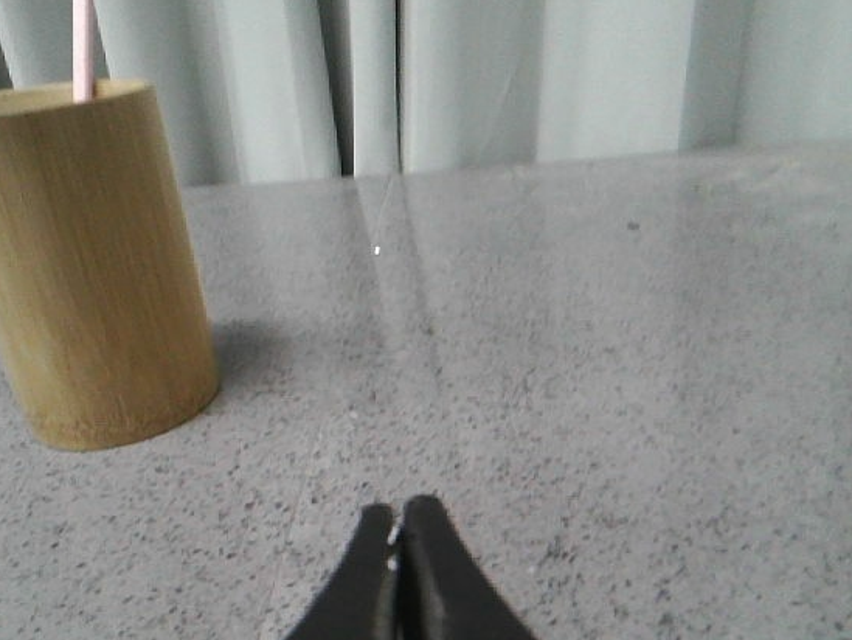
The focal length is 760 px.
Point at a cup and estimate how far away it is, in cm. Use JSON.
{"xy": [58, 188], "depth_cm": 25.4}
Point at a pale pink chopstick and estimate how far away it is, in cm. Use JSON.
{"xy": [83, 59], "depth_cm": 30.1}
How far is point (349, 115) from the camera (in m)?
0.658
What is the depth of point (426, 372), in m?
0.334
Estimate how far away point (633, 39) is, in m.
0.621
